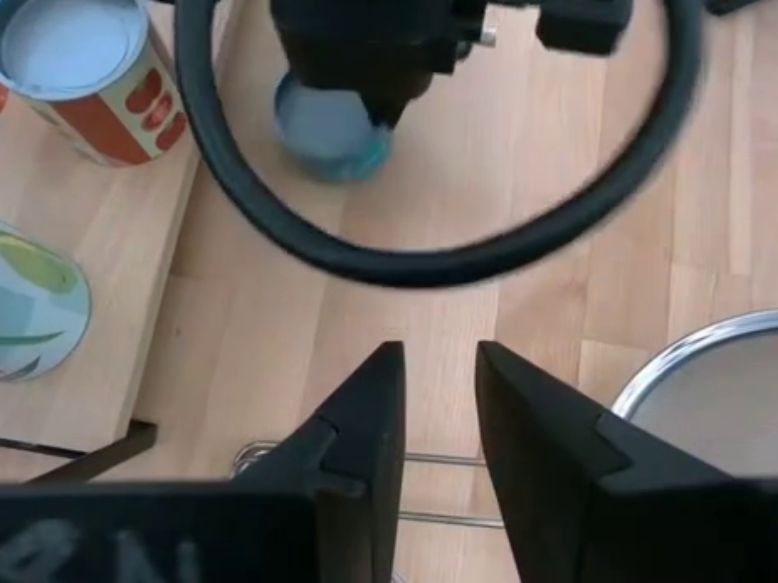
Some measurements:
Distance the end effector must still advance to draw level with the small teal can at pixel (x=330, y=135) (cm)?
20.0 cm

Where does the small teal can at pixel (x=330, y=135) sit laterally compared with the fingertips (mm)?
44 mm to the left

